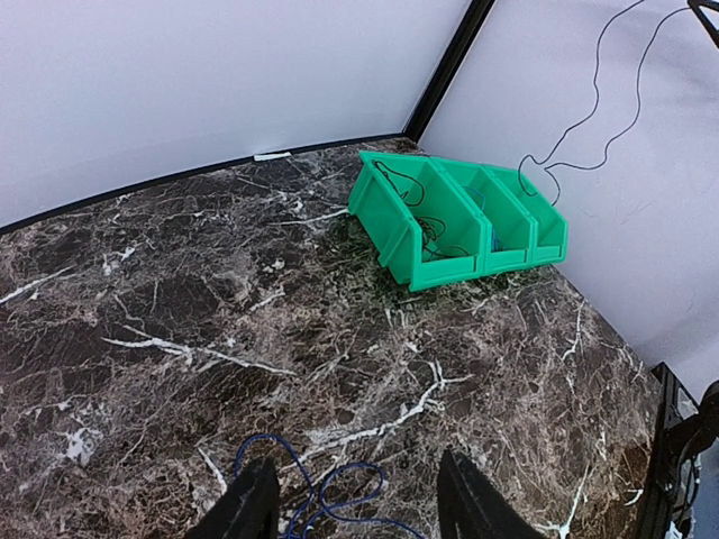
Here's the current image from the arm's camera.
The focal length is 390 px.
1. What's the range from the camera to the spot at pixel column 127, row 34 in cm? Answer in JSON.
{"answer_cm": 28.2}
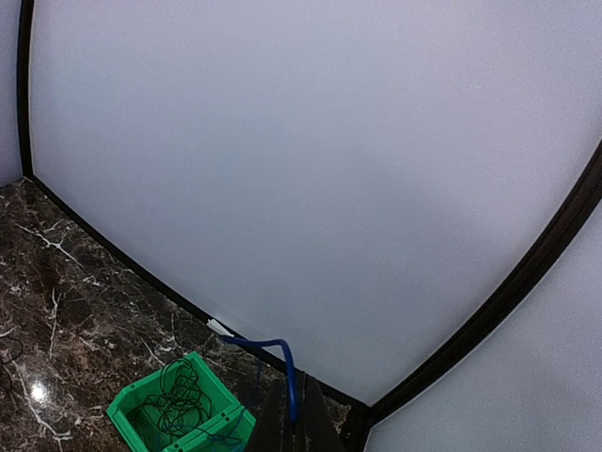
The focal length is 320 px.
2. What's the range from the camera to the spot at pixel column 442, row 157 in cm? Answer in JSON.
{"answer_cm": 35.8}
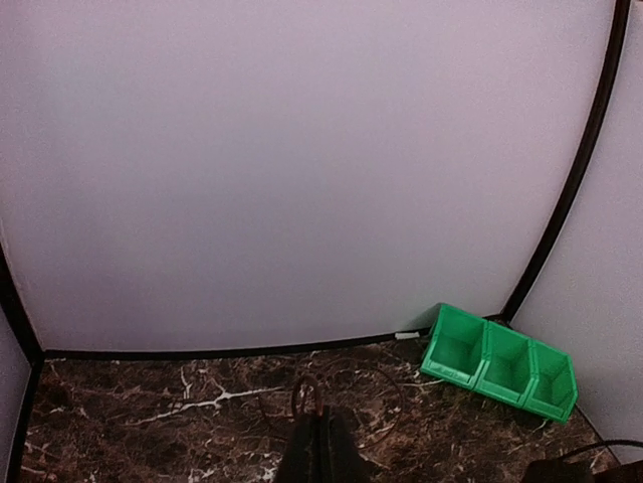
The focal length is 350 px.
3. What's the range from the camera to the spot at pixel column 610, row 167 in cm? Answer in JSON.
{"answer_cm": 59.7}
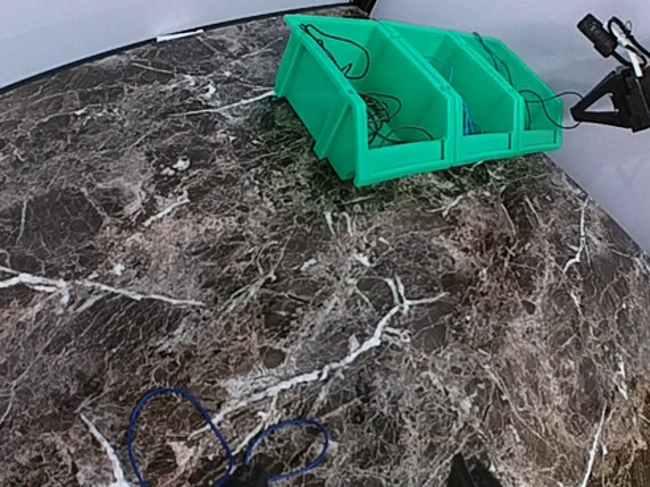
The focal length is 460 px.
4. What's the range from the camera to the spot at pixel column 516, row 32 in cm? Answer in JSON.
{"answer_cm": 59.7}
